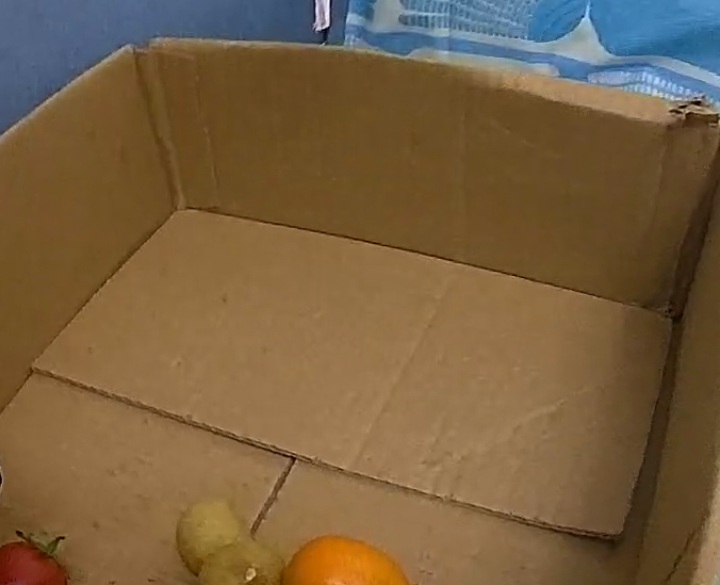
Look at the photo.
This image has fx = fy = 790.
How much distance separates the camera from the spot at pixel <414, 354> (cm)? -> about 33.9 centimetres
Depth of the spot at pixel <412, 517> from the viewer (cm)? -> about 27.7 centimetres
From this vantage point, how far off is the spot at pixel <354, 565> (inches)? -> about 9.0 inches
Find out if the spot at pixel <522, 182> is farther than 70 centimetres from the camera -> no
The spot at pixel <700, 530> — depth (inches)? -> about 6.1 inches
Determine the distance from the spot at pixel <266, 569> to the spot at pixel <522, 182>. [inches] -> about 7.8 inches
